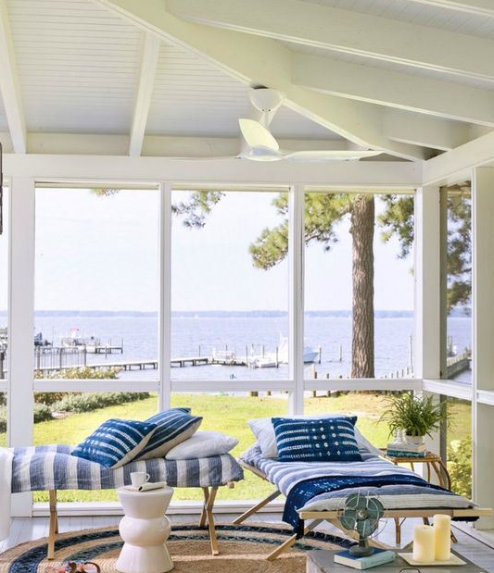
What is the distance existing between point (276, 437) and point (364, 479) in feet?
3.05

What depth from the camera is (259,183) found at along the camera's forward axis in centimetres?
679

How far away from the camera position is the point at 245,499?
699 centimetres

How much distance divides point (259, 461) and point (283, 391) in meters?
1.15

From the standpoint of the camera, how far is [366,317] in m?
7.05

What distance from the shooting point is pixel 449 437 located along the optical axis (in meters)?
6.61

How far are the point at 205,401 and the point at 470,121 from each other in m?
3.38

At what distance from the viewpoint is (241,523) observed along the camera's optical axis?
6.10m

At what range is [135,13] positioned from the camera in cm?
424

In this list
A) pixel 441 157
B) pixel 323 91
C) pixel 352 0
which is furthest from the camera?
pixel 441 157

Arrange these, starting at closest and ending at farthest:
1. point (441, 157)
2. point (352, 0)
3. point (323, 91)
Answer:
point (352, 0) < point (323, 91) < point (441, 157)

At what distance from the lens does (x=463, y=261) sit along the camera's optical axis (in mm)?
6509

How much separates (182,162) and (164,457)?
7.45 ft

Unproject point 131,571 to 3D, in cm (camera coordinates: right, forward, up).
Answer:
(-64, 499, -157)

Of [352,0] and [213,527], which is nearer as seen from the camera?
[352,0]

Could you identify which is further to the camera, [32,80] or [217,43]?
[32,80]

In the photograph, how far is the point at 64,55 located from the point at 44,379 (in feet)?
7.73

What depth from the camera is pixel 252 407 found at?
23.9 feet

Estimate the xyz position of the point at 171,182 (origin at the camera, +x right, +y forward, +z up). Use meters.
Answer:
(-0.55, 6.70, 0.77)

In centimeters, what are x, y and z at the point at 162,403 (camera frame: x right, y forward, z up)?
(-61, 662, -85)

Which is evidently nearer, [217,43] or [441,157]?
[217,43]

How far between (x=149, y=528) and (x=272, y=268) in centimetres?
285

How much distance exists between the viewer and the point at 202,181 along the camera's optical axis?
6722mm
